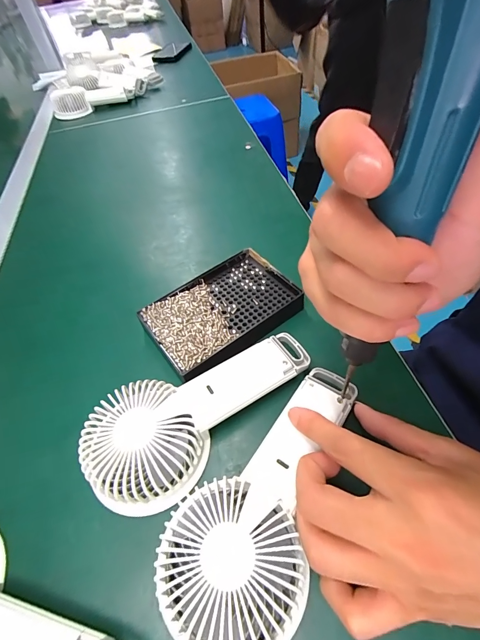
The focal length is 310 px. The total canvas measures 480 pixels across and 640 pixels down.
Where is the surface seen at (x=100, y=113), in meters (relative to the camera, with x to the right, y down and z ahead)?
(-0.300, -0.442, 0.672)

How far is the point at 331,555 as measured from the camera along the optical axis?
15.4 centimetres

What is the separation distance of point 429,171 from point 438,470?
130mm

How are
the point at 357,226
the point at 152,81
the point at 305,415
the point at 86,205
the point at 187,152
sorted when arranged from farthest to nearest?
the point at 152,81
the point at 187,152
the point at 86,205
the point at 305,415
the point at 357,226

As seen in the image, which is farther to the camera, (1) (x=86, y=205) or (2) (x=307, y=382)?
(1) (x=86, y=205)

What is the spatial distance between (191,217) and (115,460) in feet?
1.056

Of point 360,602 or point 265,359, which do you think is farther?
point 265,359

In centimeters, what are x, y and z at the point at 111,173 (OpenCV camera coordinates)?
(-20.4, -23.2, 49.6)

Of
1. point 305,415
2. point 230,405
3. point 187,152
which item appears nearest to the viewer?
point 305,415

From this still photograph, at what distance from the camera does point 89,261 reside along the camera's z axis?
1.287 feet

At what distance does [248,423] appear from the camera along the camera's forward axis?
248 mm

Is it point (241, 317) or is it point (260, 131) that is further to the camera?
point (260, 131)

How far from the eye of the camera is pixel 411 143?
0.338 feet

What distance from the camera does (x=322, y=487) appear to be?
0.165 m

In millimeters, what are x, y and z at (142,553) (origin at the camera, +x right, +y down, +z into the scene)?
(-67, 160, 216)

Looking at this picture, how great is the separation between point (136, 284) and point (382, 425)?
0.286m

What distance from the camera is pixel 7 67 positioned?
54.87 inches

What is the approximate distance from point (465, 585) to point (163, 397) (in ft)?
0.616

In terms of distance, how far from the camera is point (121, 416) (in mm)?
219

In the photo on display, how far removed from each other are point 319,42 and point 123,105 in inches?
85.00

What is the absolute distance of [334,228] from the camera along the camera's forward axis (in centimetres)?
12.3

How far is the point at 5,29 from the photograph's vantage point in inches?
52.96

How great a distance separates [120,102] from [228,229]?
1.721 ft
